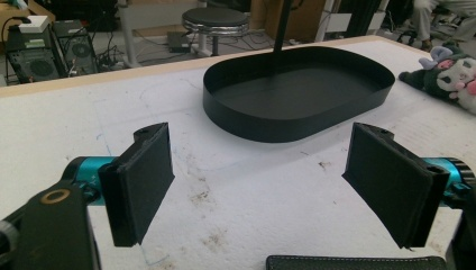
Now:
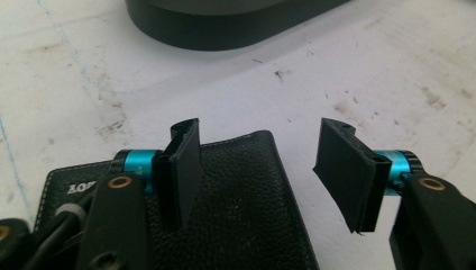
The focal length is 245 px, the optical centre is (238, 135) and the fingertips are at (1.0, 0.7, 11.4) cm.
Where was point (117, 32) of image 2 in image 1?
[197, 123]
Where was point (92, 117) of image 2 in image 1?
[184, 187]
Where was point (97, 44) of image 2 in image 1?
[183, 131]
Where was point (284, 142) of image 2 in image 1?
[332, 220]
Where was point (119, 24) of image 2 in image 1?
[198, 117]
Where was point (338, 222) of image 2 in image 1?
out of view
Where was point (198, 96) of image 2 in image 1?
[262, 177]
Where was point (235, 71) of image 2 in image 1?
[288, 160]
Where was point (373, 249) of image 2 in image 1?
out of view
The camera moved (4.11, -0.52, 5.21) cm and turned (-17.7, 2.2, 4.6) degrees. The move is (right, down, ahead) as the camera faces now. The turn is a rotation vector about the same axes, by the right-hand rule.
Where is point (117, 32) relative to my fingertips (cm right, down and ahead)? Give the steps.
Match in image 1: (197, 123)
Lens distortion: small
Corrected for the turn = (197, 123) rotated by (17.7, -2.2, -4.6) degrees = (180, 47)
Disparity in x = 180 - 117 = 63 px
Pixels from centre = 180 - 238 = -58 px
Depth = (focal length × move right - pixels from centre × move ahead) / disparity = (245 × 4.11 - (-58) × 5.21) / 63 = (1006.95 - (-302.18)) / 63 = 1309.13 / 63 = 20.8 cm
Right of the camera = (x - centre x) × depth / focal length = (117 - 238) × 20.8 / 245 = -10.3 cm
Down from the camera = (y - centre y) × depth / focal length = (32 - 135) × 20.8 / 245 = -8.7 cm
From the fingertips = (right, down, depth) - fingertips = (-10.3, -8.7, 20.8) - (1.0, 0.7, 11.4) = (-11.3, -9.4, 9.4) cm
If I closed now, would that point be between the fingertips? no
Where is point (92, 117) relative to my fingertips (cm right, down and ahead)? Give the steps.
Match in image 1: (184, 187)
Lens distortion: small
Corrected for the turn = (184, 187) rotated by (17.7, -2.2, -4.6) degrees = (176, 115)
Disparity in x = 176 - 92 = 84 px
Pixels from centre = 176 - 238 = -62 px
Depth = (focal length × move right - pixels from centre × move ahead) / disparity = (245 × 4.11 - (-62) × 5.21) / 84 = (1006.95 - (-323.02)) / 84 = 1329.97 / 84 = 15.8 cm
Right of the camera = (x - centre x) × depth / focal length = (92 - 238) × 15.8 / 245 = -9.4 cm
Down from the camera = (y - centre y) × depth / focal length = (117 - 135) × 15.8 / 245 = -1.2 cm
From the fingertips = (right, down, depth) - fingertips = (-9.4, -1.2, 15.8) - (1.0, 0.7, 11.4) = (-10.4, -1.9, 4.4) cm
If I closed now, would that point be between the fingertips? no
